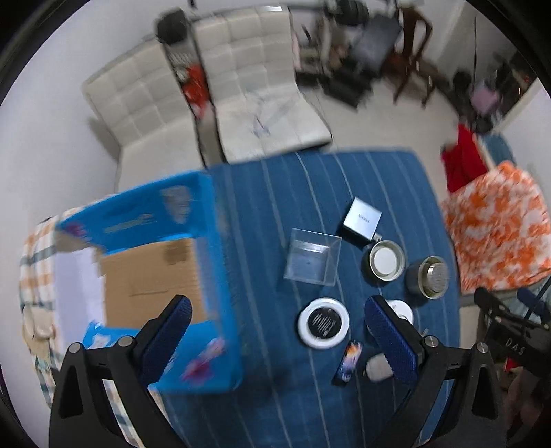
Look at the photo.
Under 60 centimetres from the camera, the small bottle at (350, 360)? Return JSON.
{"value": true}

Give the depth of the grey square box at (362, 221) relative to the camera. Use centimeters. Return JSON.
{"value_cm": 28.7}

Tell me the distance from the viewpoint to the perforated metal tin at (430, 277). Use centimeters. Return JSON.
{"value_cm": 24.3}

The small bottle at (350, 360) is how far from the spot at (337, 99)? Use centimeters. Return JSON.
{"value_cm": 156.3}

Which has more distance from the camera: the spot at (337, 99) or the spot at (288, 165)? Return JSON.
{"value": "spot at (337, 99)"}

